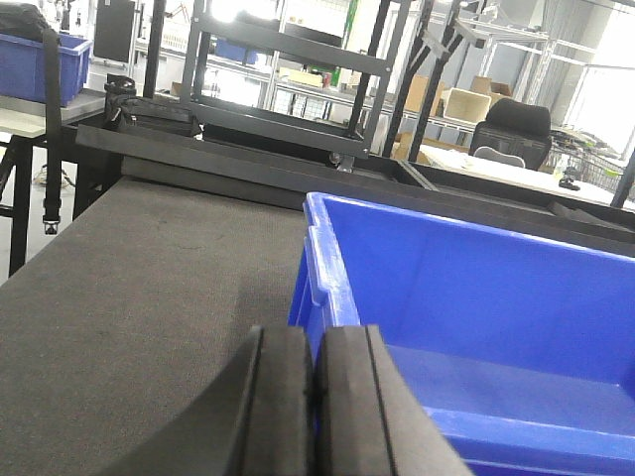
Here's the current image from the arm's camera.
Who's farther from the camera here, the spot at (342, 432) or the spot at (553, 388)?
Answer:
spot at (553, 388)
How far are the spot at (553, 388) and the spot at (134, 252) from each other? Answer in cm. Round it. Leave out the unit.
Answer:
56
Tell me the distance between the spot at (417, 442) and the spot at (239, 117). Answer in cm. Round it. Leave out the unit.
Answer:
159
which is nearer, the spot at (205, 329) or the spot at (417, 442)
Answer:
spot at (417, 442)
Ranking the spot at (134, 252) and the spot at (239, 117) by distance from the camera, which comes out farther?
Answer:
spot at (239, 117)
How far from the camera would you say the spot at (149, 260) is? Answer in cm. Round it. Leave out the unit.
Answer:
67
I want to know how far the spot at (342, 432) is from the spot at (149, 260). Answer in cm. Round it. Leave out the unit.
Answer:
64
